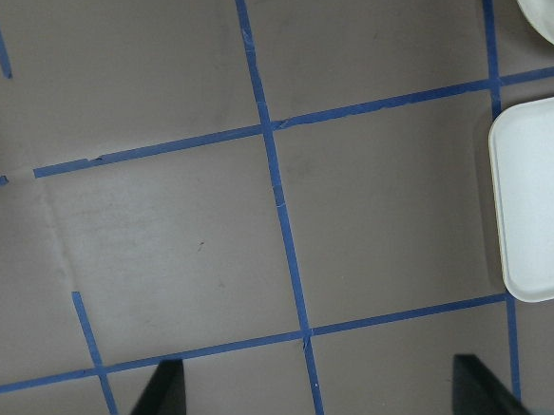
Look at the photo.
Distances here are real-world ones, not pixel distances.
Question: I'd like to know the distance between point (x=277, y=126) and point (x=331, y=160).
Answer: 6.7 centimetres.

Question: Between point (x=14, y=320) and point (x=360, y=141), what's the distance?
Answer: 44.0 centimetres.

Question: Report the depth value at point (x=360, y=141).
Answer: 46.3 centimetres.

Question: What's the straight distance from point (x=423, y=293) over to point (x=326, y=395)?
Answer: 17.1 centimetres.

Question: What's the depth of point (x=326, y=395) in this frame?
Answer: 53.4 centimetres.

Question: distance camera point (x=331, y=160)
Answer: 46.8 centimetres.

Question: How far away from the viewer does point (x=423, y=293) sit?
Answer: 50.3 centimetres.

